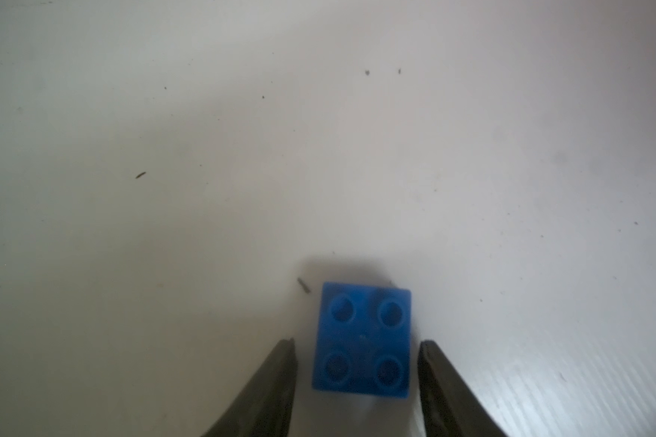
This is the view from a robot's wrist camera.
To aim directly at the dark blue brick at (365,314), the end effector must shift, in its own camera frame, up.
